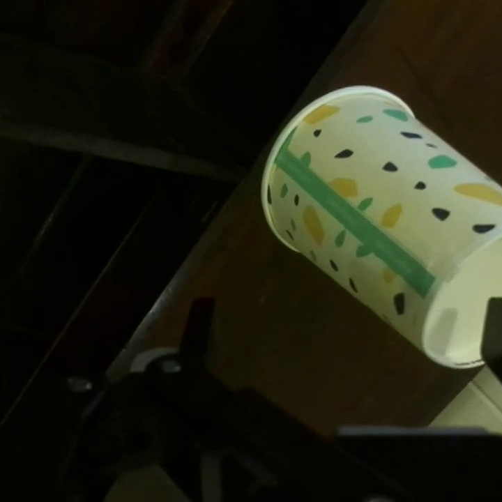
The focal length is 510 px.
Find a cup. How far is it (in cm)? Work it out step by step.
Pixel: (381, 203)
Endpoints: (353, 295), (466, 160)
Size in the image = √((466 - 353)² + (295 - 160)²) = 176 px
Physical size ≈ 6.4 cm
Distance = focal length × physical size / size in the image = 510 × 6.4 / 176 = 18.5 cm
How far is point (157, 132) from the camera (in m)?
0.274
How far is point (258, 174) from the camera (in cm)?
23.9
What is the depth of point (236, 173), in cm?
26.6
